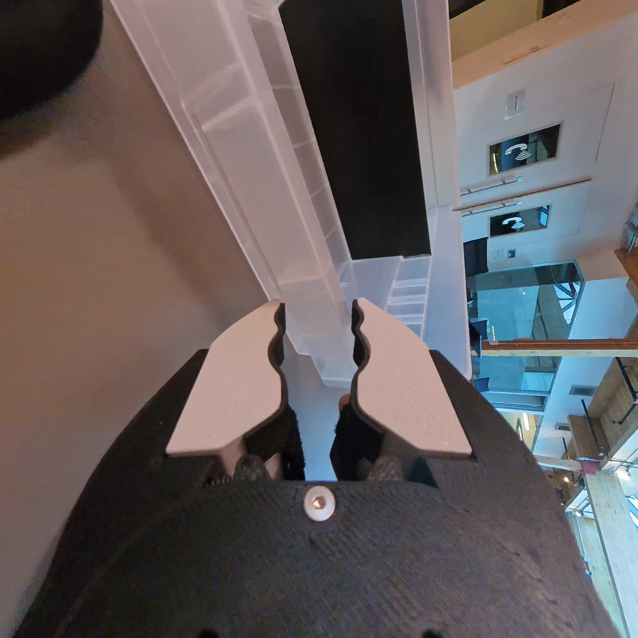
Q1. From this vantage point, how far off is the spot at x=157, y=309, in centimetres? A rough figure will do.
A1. 10

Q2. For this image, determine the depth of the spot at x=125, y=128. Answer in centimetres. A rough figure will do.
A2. 9

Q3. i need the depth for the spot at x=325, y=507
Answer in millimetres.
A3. 52

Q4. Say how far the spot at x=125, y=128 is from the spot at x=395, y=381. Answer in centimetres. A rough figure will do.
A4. 13

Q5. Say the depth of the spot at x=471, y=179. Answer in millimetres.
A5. 4155

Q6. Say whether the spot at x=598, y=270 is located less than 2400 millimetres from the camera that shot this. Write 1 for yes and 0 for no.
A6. 0

